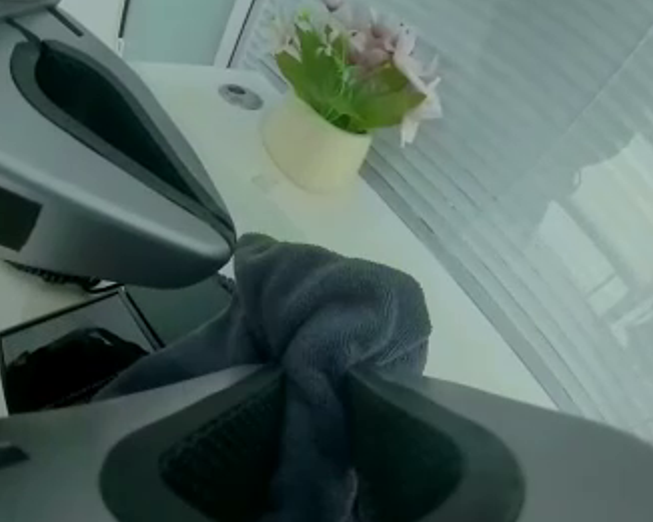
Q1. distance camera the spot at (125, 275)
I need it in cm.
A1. 7.6 centimetres

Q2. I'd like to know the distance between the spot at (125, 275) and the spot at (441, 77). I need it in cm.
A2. 38.5 centimetres

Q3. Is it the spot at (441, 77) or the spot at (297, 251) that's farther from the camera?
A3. the spot at (441, 77)

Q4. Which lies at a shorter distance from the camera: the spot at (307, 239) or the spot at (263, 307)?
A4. the spot at (263, 307)

